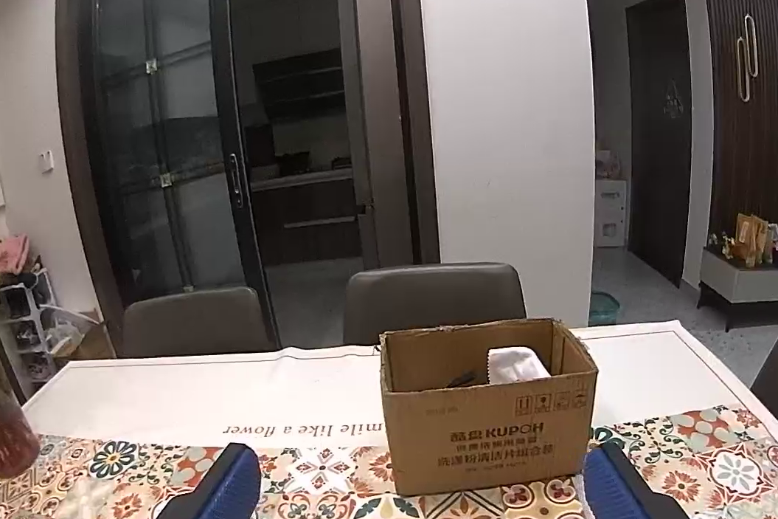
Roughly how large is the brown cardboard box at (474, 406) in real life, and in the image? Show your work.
Physical span ≈ 22.4 cm
Endpoints: (384, 415), (593, 395)
Span in the image = √((593 − 384)² + (415 − 395)²) = 210 px
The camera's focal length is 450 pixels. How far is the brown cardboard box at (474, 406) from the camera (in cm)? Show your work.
Distance = focal length × physical span / span in the image = 450 × 22.4 / 210 = 48.0 cm
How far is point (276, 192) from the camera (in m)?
3.435
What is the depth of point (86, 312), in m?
1.704
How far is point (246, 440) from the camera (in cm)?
62.9
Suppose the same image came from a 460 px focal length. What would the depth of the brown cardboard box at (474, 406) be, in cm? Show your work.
Distance = focal length × physical span / span in the image = 460 × 22.4 / 210 = 49.1 cm
